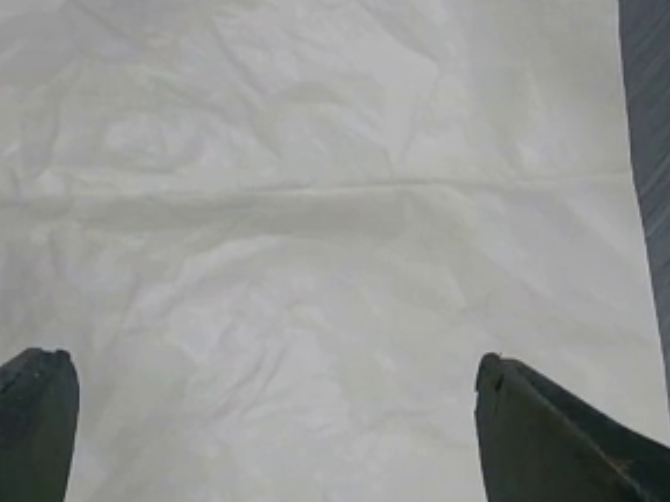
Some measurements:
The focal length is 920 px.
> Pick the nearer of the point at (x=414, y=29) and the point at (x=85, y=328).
The point at (x=85, y=328).
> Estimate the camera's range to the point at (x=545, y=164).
0.407 m.
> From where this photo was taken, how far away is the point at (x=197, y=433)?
0.334 m.
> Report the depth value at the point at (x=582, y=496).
0.100 m.
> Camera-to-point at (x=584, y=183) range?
0.414 m.
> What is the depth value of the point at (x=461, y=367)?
0.379 m.
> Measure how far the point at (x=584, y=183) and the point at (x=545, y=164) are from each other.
0.022 m.
